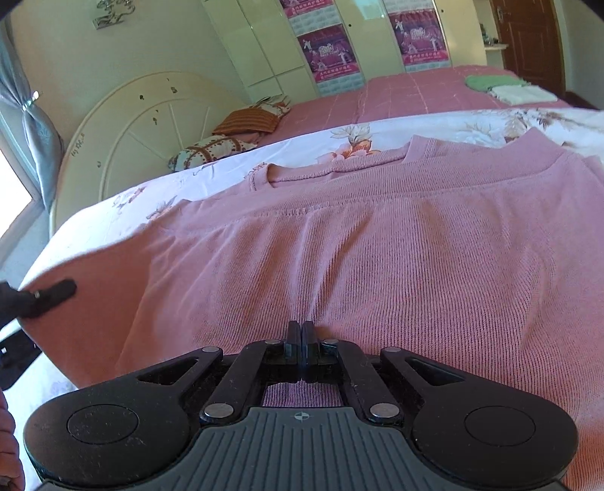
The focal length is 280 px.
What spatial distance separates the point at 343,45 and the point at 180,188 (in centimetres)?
206.2

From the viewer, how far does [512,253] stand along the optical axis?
0.13 meters

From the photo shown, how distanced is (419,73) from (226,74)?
1.44m

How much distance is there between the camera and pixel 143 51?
1.08 metres

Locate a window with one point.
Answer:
(11, 189)

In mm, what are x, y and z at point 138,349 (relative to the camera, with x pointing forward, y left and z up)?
(169, 119, -63)

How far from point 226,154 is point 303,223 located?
1.18m

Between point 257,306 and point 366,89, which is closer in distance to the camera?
point 257,306

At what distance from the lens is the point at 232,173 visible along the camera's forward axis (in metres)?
0.37

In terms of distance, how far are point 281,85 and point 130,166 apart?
152.9cm

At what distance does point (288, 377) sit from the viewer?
9.8 cm

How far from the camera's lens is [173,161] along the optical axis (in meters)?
1.26

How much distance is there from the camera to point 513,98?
0.74 m

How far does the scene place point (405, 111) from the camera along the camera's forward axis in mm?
921

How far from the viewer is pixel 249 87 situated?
6.751ft

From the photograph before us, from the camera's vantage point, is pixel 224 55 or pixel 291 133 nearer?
pixel 291 133

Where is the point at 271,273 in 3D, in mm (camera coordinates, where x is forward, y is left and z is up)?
(187, 22, -8)

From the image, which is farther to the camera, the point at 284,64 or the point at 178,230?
the point at 284,64
